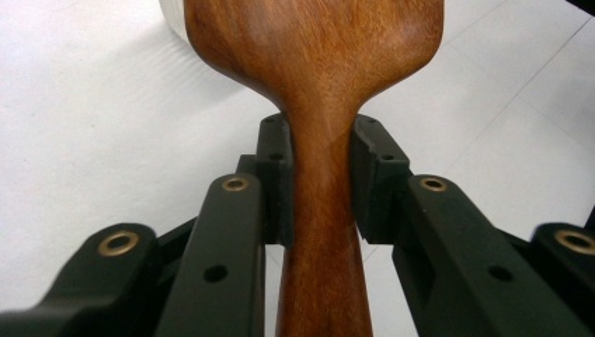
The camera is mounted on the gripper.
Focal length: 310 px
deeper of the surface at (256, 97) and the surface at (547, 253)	surface at (256, 97)
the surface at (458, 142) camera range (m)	0.27
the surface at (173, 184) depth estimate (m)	0.21
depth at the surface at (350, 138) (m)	0.10
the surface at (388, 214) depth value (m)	0.09
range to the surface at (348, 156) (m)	0.10
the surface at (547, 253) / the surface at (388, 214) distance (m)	0.04
